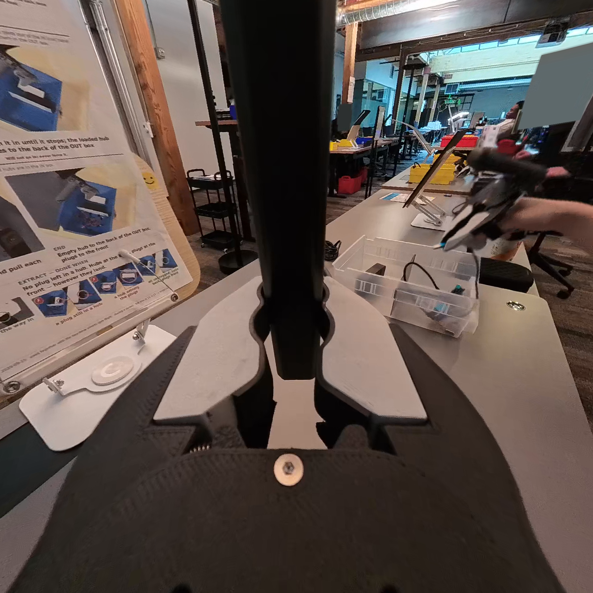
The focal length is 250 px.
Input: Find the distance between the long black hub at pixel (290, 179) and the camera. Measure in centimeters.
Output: Roughly 6.8 cm
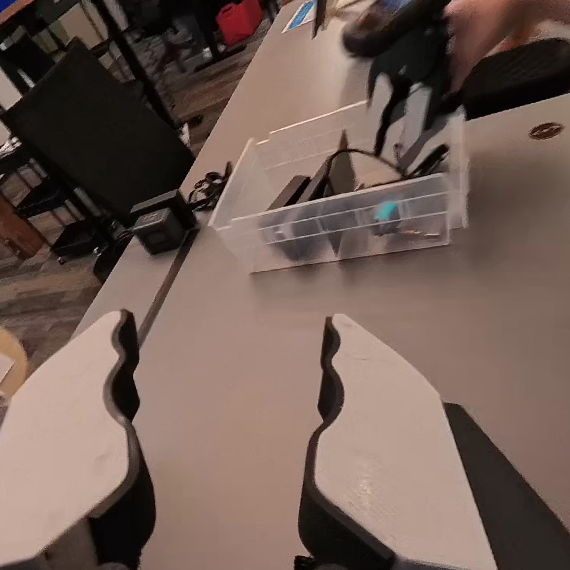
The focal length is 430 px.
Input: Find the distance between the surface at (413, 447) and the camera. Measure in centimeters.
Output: Roughly 8.0 cm
